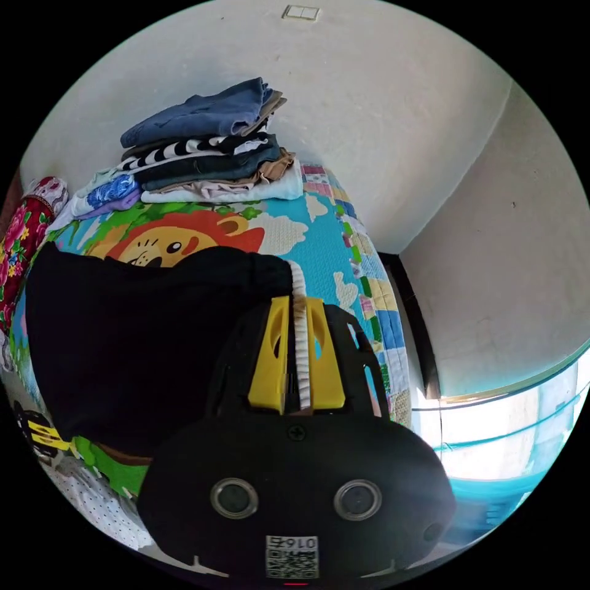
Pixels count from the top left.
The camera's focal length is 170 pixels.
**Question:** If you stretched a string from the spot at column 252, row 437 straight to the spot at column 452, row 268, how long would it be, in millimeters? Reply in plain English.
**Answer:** The distance of the spot at column 252, row 437 from the spot at column 452, row 268 is about 1545 mm.

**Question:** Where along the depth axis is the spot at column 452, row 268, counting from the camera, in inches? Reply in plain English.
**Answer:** The spot at column 452, row 268 lies at roughly 38.9 in from the camera.

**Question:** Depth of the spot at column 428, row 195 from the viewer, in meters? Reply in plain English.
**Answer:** The z-distance from the camera to the spot at column 428, row 195 is 0.915 m.

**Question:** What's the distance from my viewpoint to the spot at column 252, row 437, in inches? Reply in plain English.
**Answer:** Looking through the camera, the spot at column 252, row 437 is about 1.7 in away.

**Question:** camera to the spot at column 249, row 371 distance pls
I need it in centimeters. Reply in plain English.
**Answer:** Seen from the camera, the spot at column 249, row 371 lies at a depth of 6.9 cm.

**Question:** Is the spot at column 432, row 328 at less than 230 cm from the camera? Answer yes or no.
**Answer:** Yes

